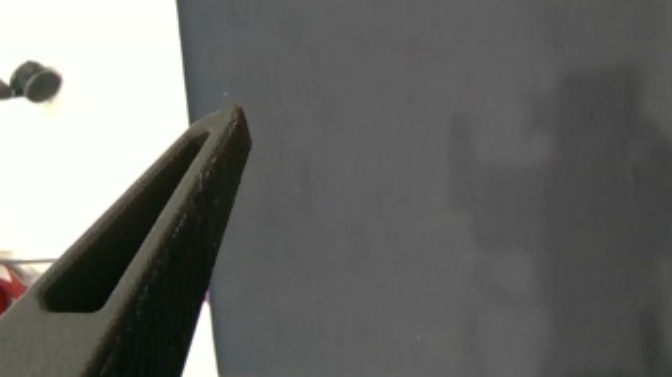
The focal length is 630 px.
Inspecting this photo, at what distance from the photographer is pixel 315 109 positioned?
15.62 inches

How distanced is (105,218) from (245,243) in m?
0.343

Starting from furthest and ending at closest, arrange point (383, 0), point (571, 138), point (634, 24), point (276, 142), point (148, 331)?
point (276, 142) → point (383, 0) → point (571, 138) → point (634, 24) → point (148, 331)

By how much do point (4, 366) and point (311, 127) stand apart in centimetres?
33.0

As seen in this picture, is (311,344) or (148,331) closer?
(148,331)

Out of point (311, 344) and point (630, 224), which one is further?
point (311, 344)

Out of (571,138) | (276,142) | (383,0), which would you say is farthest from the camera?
(276,142)

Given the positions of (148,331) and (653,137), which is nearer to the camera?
(148,331)

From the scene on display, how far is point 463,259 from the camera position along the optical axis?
1.245ft

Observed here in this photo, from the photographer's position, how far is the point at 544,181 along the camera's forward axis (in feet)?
1.153

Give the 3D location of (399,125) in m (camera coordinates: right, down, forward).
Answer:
(0.039, -0.038, 0.378)

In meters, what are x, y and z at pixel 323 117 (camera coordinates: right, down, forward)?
(-0.006, -0.044, 0.396)

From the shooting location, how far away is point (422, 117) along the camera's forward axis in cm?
37.2

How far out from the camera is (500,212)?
0.365 meters

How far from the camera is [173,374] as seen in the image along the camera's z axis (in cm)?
9.7

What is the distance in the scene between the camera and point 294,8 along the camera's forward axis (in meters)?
0.389

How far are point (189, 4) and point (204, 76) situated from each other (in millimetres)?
46

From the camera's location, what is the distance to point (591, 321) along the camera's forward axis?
0.357 m

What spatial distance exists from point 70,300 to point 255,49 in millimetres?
333

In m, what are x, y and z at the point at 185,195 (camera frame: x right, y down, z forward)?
(-0.022, 0.001, 0.101)

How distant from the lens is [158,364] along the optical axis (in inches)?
3.57

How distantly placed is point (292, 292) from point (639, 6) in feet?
0.908

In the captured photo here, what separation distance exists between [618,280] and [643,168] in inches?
2.66
